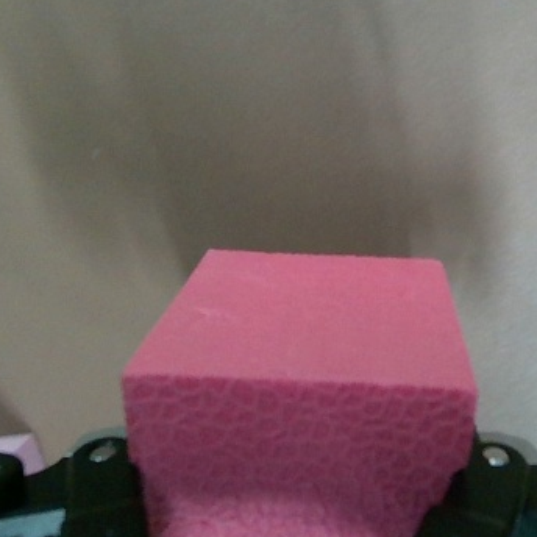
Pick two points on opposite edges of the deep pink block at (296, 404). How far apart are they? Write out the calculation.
Real size ≈ 6.0 cm
Edge pixels: (125, 404), (475, 404)
Apparent size = 475 - 125 = 350 px
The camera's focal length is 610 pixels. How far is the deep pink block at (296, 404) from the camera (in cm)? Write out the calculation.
Distance from the camera = focal length × real size / apparent size = 610 × 6.0 / 350 = 10.5 cm
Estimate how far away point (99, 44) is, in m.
0.189
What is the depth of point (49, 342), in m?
0.211
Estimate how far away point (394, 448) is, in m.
0.106
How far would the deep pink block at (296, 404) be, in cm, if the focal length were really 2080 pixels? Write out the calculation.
Distance from the camera = focal length × real size / apparent size = 2080 × 6.0 / 350 = 35.7 cm
